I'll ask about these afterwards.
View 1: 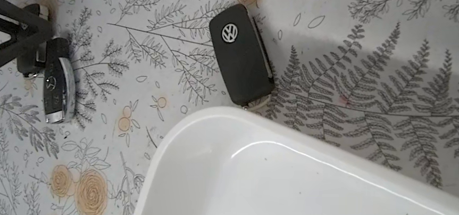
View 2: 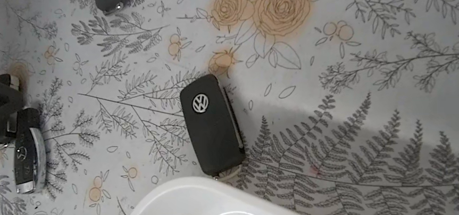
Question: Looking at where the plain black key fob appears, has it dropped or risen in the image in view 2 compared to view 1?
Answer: dropped

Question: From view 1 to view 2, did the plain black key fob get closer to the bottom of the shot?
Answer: yes

